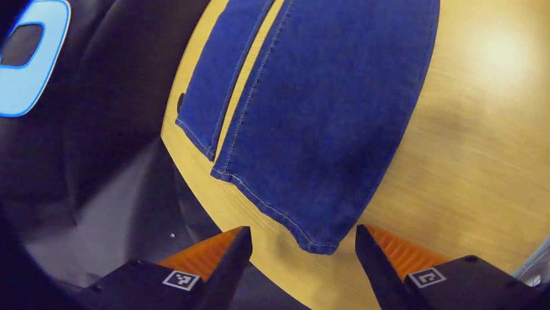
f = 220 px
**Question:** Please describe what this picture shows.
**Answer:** The picture shows a wide-angle view of a blue denim garment with two leg ends laid on a light wooden surface, with two black and orange gripper fingers near one hem and dark material to the left.

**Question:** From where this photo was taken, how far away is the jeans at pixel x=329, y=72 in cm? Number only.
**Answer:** 16.1

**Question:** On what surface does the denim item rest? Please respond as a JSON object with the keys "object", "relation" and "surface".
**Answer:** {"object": "denim item", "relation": "on", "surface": "light wooden tabletop"}

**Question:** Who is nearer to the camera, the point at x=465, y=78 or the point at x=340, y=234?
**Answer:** point at x=465, y=78

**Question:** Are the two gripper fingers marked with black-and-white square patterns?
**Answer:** Yes, they are.

